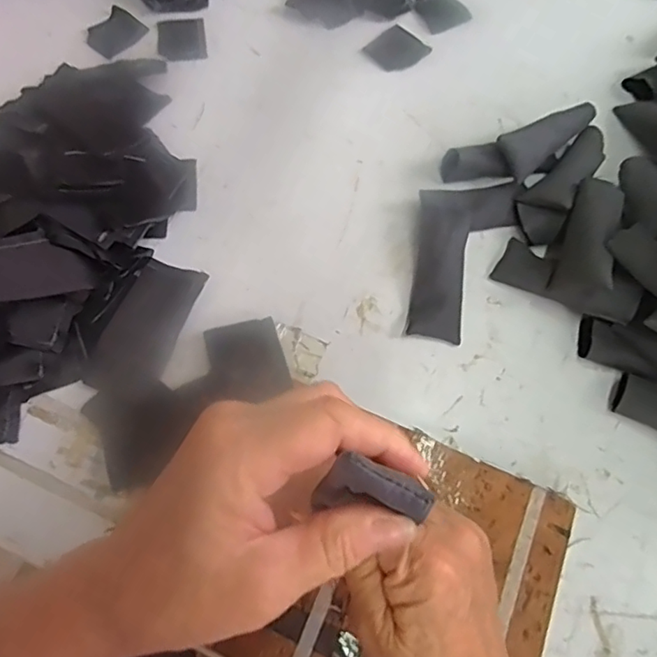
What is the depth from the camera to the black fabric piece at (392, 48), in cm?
56.2
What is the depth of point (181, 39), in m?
0.56
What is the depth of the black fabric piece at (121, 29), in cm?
56.2
